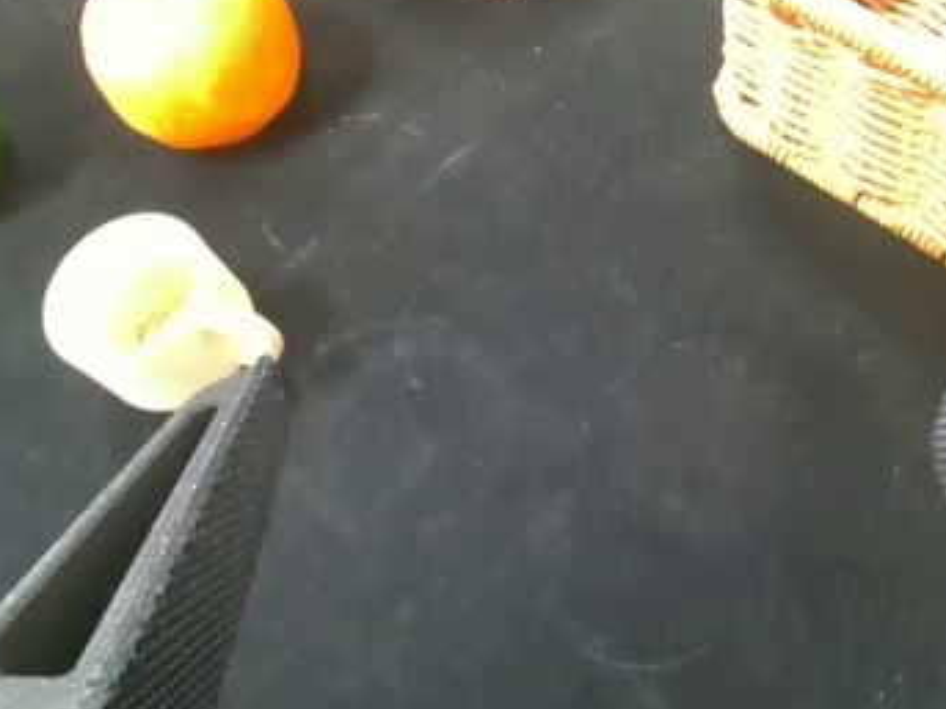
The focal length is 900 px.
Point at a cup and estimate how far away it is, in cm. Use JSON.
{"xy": [153, 310], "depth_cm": 27.2}
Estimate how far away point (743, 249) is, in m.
0.281
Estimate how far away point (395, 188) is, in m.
0.316
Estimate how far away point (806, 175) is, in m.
0.284
